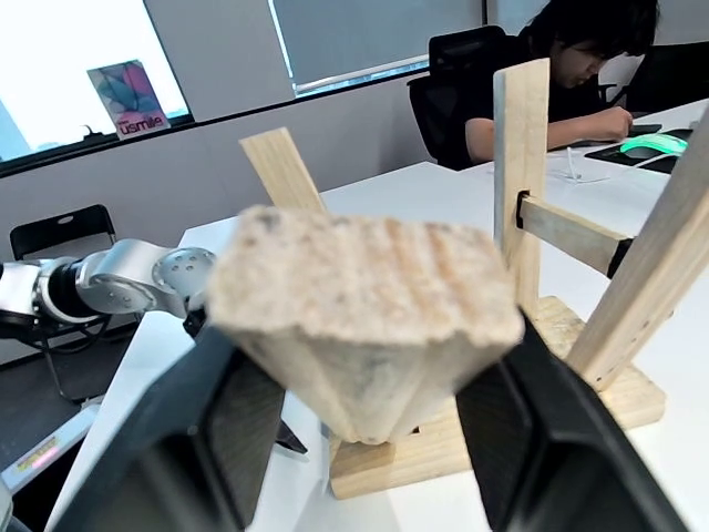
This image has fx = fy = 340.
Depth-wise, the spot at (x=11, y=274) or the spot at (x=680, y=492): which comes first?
The spot at (x=680, y=492)
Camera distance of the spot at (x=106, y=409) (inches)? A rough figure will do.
Roughly 14 in
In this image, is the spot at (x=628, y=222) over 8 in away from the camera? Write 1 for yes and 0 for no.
1
